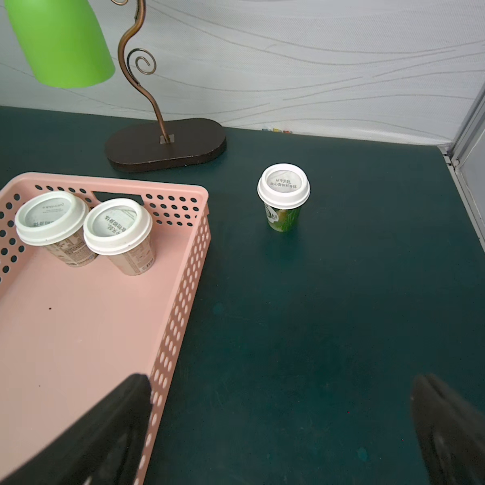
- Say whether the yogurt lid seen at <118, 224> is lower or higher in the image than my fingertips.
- Higher
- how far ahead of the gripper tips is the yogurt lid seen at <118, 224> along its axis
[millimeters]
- 237 millimeters
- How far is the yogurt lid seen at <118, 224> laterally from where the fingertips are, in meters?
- 0.193 meters left
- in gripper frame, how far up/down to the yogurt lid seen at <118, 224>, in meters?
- 0.047 meters down
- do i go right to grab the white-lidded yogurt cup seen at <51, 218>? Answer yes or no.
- No
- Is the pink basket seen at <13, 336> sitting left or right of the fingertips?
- Left
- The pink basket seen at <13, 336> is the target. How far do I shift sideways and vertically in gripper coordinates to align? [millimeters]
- 305 millimeters left; 147 millimeters down
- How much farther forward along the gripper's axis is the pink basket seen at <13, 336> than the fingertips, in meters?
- 0.167 meters
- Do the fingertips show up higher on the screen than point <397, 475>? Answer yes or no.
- Yes
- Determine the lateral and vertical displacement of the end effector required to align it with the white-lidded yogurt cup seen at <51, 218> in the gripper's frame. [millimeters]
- 274 millimeters left; 39 millimeters down
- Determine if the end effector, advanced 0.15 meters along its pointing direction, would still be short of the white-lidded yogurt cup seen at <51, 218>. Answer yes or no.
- Yes
